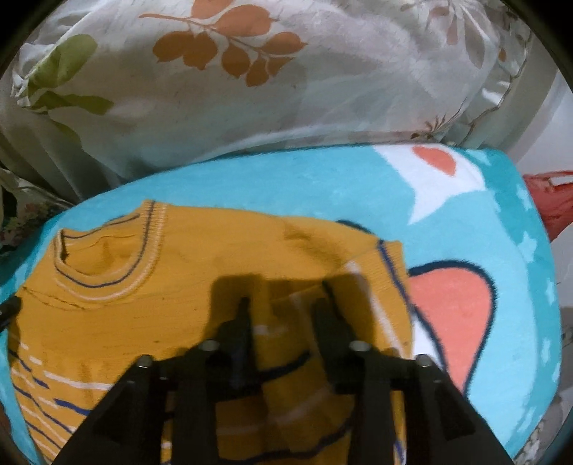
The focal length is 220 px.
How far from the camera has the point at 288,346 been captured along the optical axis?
0.341 feet

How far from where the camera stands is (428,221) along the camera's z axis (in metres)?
0.16

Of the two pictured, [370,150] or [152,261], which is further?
[370,150]

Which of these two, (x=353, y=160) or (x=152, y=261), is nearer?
(x=152, y=261)

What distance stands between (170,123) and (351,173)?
15.1cm

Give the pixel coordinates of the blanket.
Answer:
(287,179)

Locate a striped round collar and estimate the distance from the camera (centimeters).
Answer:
[104,258], 13.4 centimeters

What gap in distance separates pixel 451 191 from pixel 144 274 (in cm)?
27.8

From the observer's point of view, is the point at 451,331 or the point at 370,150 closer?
the point at 451,331

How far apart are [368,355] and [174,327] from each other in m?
0.11

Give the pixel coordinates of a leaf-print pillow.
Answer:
(233, 79)

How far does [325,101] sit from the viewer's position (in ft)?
0.44

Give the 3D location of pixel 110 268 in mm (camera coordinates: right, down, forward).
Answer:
(-136, 18, 133)

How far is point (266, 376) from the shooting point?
9.4 centimetres

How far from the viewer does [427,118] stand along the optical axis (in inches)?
6.11

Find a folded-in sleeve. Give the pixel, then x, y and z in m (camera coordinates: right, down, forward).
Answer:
(365,265), at (0.045, 0.011, 0.114)

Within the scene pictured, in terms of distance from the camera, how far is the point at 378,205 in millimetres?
163

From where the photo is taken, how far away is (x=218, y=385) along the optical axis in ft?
0.21

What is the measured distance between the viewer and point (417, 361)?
2.58 inches

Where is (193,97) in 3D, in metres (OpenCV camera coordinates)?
(-0.059, -0.097, 0.112)

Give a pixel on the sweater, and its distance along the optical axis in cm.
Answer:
(179,304), 12.4 cm

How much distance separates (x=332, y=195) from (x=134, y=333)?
175mm
